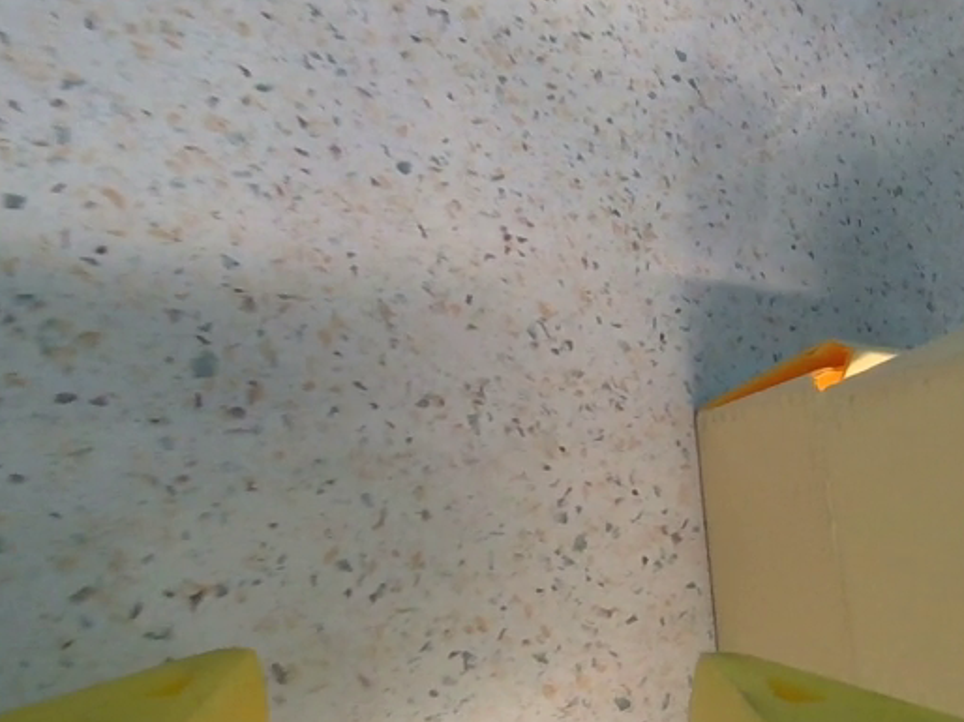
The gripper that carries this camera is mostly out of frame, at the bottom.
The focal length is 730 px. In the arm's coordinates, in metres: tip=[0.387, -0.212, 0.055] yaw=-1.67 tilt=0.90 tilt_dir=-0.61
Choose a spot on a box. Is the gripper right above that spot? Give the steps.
Box: at (886, 492)
Where the gripper would land: (349, 672)
Error right in the picture ≈ 0.080 m
Error up in the picture ≈ 0.031 m
Picture right, in the arm's axes = (cos(yaw), sin(yaw)) = (cos(-1.67), sin(-1.67)) = (-0.099, -0.995)
Picture up, in the arm's axes = (-sin(yaw), cos(yaw)) = (0.995, -0.099)
Move = error right × picture right + error up × picture up = 0.080 × (-0.099, -0.995) + 0.031 × (0.995, -0.099) = (0.023, -0.083) m
Target = tip + move = (0.387, -0.212) + (0.023, -0.083) = (0.410, -0.295) m
Length of the move = √(0.023² + (-0.083)²) = 0.086 m
Lined up (within 0.02 m)? 0.086 ≥ 0.02, so no
